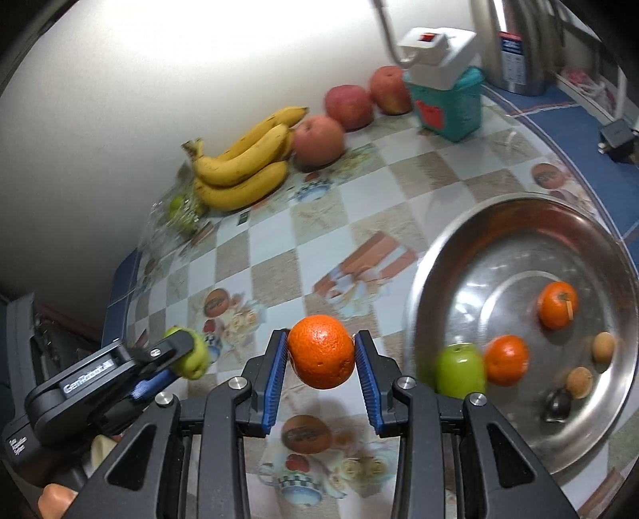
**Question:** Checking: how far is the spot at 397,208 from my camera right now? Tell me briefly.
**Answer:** About 23.6 cm from the camera.

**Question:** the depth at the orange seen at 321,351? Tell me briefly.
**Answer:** About 10.8 cm from the camera.

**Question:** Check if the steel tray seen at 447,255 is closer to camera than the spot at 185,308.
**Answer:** Yes

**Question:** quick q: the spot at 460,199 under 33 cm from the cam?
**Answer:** Yes

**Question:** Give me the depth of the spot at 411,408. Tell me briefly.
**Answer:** About 6.2 cm from the camera.

